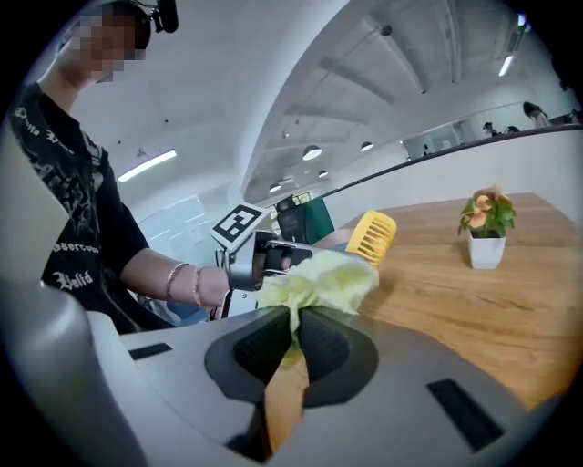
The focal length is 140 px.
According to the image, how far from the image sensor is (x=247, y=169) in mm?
2711

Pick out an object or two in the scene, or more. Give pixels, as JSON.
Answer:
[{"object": "pale yellow cloth", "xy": [313, 279]}]

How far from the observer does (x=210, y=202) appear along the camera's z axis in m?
3.441

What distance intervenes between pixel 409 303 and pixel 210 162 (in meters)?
4.184

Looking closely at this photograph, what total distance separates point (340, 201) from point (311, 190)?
5876 mm

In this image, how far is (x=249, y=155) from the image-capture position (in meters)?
2.289

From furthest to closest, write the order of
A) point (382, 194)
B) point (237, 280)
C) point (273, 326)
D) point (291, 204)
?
point (291, 204) → point (382, 194) → point (237, 280) → point (273, 326)

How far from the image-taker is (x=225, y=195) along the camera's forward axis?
11.836ft

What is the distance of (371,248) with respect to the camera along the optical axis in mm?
137

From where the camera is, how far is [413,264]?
0.840 feet

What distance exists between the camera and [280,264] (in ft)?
0.429

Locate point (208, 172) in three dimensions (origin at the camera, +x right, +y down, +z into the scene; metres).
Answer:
(-2.240, -1.655, 3.073)

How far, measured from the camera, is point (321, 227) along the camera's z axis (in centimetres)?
153.3

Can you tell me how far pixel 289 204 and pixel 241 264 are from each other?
5.385 ft

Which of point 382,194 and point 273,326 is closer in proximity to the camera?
point 273,326

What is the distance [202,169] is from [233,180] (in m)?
0.876

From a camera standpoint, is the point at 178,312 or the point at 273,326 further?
the point at 178,312

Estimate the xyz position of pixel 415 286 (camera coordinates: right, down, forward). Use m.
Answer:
(0.230, 0.095, 0.202)
